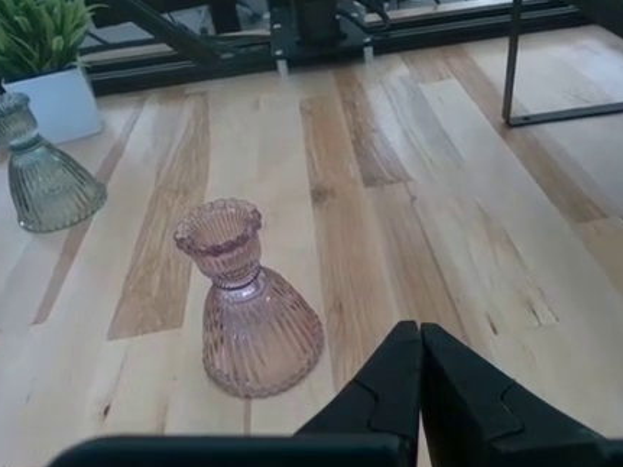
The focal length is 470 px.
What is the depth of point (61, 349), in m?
0.276
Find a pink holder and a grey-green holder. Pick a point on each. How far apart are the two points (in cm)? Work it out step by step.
Pink holder: pixel (252, 311), depth ≈ 23.2 cm
Grey-green holder: pixel (41, 164), depth ≈ 35.4 cm
Offset in the image plane ≈ 21.7 cm
Depth offset = 35.4 − 23.2 = 12.2 cm
Total distance = √(offset in the image plane² + depth offset²) = √(21.7² + 12.2²) = 24.9 cm
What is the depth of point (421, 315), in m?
0.273
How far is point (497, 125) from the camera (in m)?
0.430
